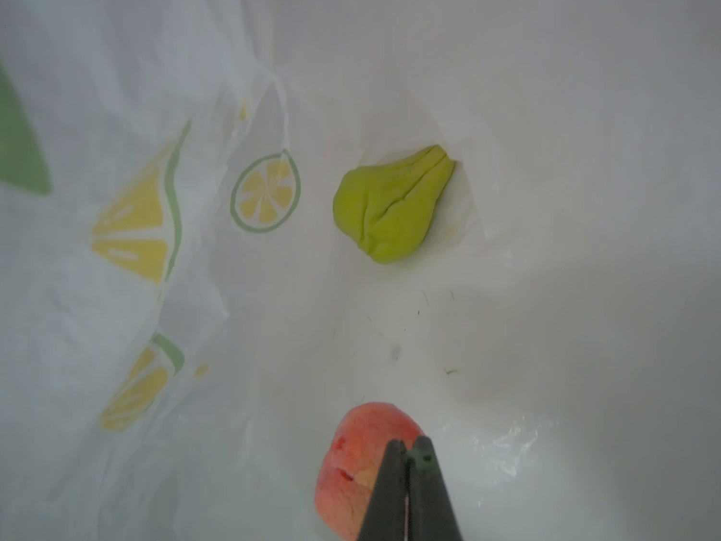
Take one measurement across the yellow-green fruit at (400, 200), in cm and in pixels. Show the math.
Actual span ≈ 5.8 cm
Edge pixels: (346, 174), (433, 216)
Span in the image = √((433 − 346)² + (216 − 174)²) = 97 px
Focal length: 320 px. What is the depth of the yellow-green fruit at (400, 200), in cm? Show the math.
Depth = focal length × actual span ÷ span in the image = 320 × 5.8 ÷ 97 = 19.1 cm
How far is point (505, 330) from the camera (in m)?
0.159
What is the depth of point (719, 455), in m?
0.102
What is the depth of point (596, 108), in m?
0.149
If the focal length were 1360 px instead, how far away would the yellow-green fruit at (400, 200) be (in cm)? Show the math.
Depth = focal length × actual span ÷ span in the image = 1360 × 5.8 ÷ 97 = 81.3 cm
